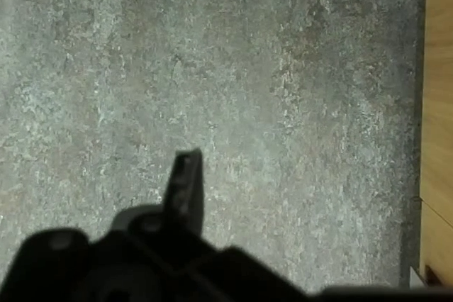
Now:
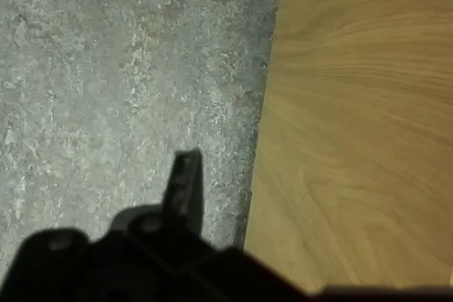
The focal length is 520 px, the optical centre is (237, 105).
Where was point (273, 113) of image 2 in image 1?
[443, 119]
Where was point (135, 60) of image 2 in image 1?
[284, 83]
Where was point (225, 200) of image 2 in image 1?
[387, 208]
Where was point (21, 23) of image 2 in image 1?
[177, 63]
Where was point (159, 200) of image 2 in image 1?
[322, 215]
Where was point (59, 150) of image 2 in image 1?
[224, 176]
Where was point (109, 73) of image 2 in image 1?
[261, 98]
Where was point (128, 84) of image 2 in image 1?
[280, 107]
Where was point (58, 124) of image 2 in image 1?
[220, 152]
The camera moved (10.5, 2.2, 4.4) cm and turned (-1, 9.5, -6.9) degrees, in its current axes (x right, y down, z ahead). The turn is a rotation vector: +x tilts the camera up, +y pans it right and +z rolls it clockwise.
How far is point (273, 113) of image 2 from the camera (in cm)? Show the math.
In image 1: (443, 119)
Lens distortion: small
Without the rotation = (443, 119) rotated by (1, -9.5, 6.9) degrees = (346, 128)
Disparity in x = 346 - 273 = 73 px
Pixels from centre = 346 - 237 = 109 px
Depth = (focal length * move right - pixels from centre * move ahead) / disparity = (520 * 10.5 - 109 * 4.4) / 73 = (5460 - 479.6) / 73 = 4980.4 / 73 = 68.2 cm
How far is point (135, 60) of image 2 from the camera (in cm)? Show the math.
In image 1: (284, 83)
Lens distortion: small
Without the rotation = (284, 83) rotated by (1, -9.5, 6.9) degrees = (201, 75)
Disparity in x = 201 - 135 = 66 px
Pixels from centre = 201 - 237 = -36 px
Depth = (focal length * move right - pixels from centre * move ahead) / disparity = (520 * 10.5 - (-36) * 4.4) / 66 = (5460 - (-158.4)) / 66 = 5618.4 / 66 = 85.1 cm
